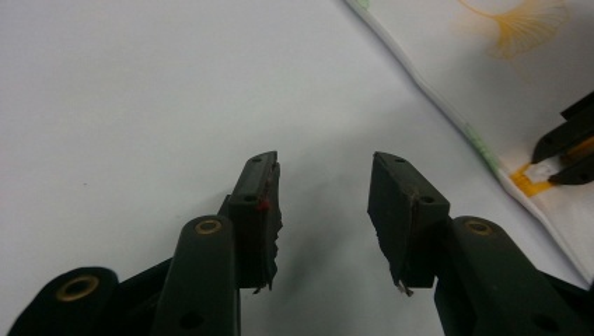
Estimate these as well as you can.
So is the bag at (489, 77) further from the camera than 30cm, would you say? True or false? false
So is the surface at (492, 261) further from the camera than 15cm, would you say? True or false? false
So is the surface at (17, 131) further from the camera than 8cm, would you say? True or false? true
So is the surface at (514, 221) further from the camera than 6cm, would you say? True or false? true
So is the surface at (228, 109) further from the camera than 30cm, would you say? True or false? false
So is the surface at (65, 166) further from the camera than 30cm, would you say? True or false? false
